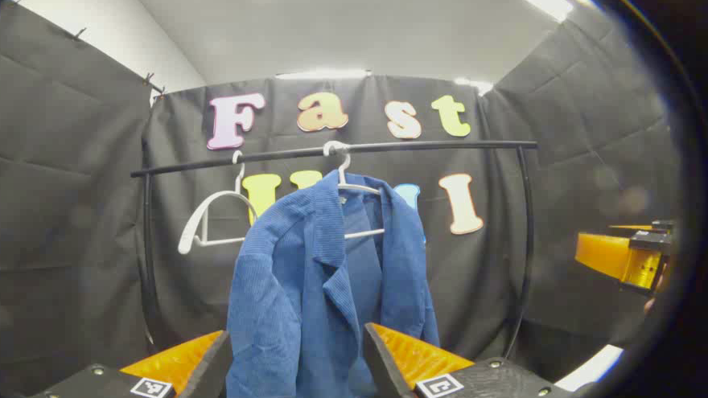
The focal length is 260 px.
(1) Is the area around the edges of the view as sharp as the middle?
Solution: No, parts of the edges are blurry
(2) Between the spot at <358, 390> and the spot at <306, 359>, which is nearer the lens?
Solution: The spot at <306, 359>
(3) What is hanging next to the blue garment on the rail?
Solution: An empty white hanger
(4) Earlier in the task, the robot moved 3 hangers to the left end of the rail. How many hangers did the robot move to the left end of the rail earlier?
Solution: 3 hangers
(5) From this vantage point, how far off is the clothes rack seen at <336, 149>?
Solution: 48.8 cm
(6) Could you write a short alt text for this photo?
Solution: A robot gripper's view of a blue garment hanging on a dark rack in front of a black backdrop with colorful letters.
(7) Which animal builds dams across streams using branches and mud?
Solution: The beaver
